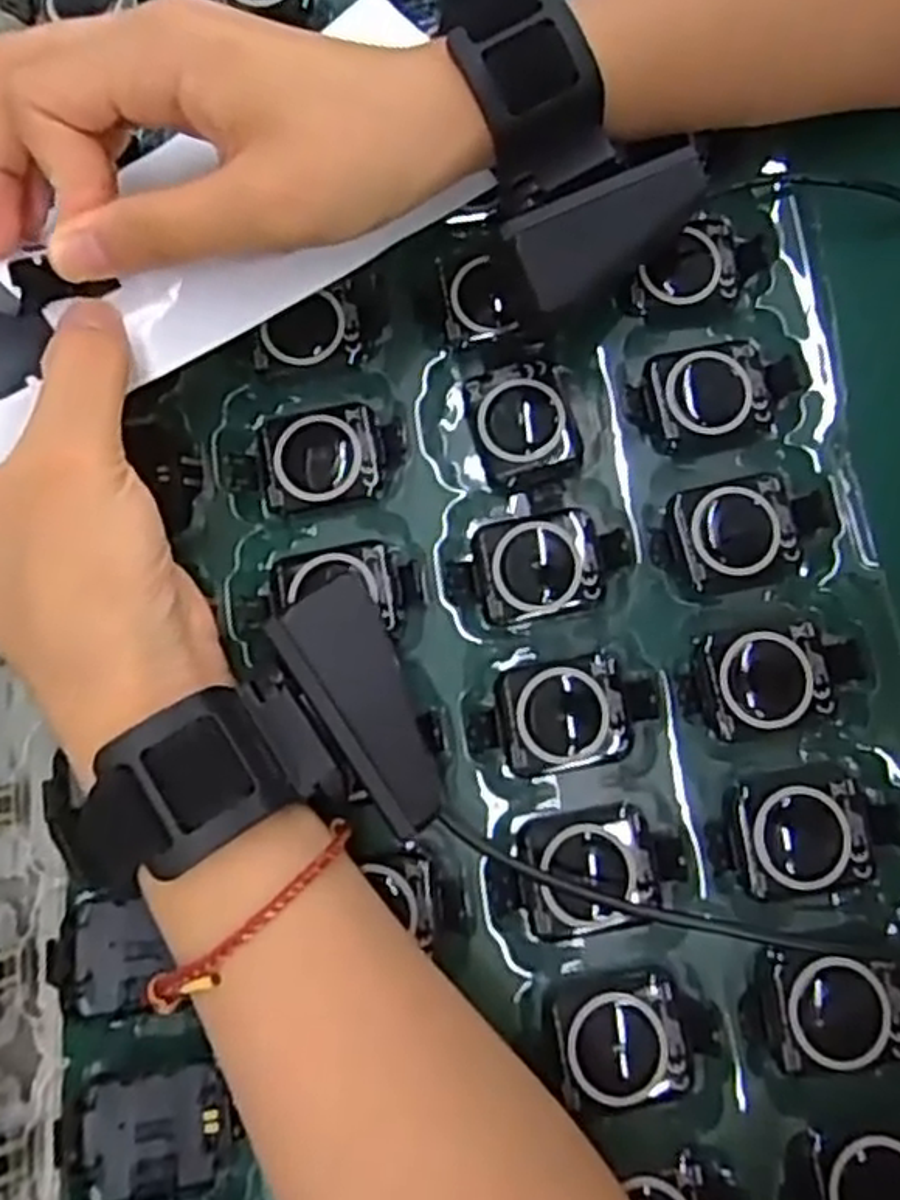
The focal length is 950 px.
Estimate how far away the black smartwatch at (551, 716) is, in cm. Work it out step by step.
Edges: (467, 734), (656, 694)
Real size ~ 5.9 cm
Apparent size = sqrt((656 - 467)**2 + (734 - 694)**2) = 193 px
Depth = focal length * real size / apparent size = 950 * 5.9 / 193 = 29.0 cm
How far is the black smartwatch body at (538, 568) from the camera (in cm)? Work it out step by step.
Edges: (446, 589), (630, 546)
Real size ~ 5.9 cm
Apparent size = sqrt((630 - 446)**2 + (589 - 546)**2) = 189 px
Depth = focal length * real size / apparent size = 950 * 5.9 / 189 = 29.7 cm
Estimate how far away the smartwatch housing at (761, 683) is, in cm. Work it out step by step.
Edges: (680, 695), (865, 663)
Real size ~ 5.7 cm
Apparent size = sqrt((865 - 680)**2 + (695 - 663)**2) = 188 px
Depth = focal length * real size / apparent size = 950 * 5.7 / 188 = 28.8 cm
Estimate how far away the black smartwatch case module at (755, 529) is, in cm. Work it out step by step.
Edges: (653, 552), (835, 514)
Real size ~ 5.9 cm
Apparent size = sqrt((835 - 653)**2 + (552 - 514)**2) = 186 px
Depth = focal length * real size / apparent size = 950 * 5.9 / 186 = 30.1 cm
